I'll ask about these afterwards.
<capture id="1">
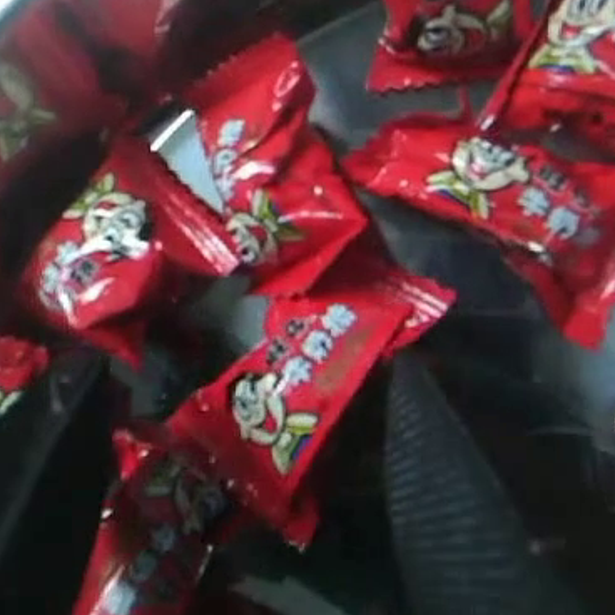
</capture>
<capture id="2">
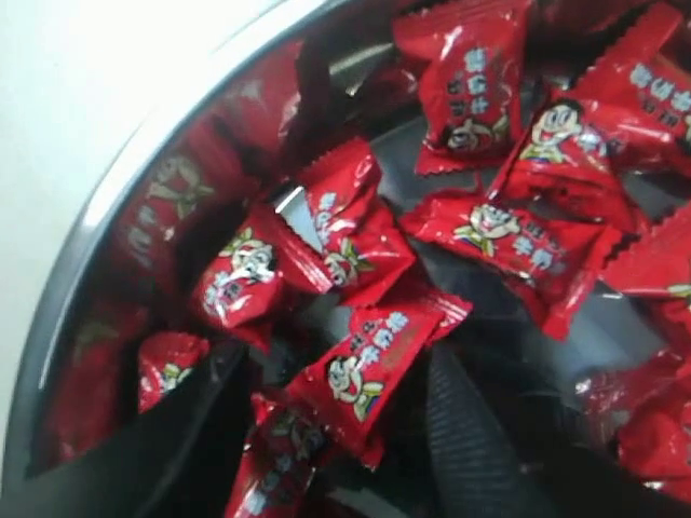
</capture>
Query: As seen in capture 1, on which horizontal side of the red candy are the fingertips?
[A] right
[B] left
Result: B
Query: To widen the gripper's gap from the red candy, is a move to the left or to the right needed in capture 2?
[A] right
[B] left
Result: B
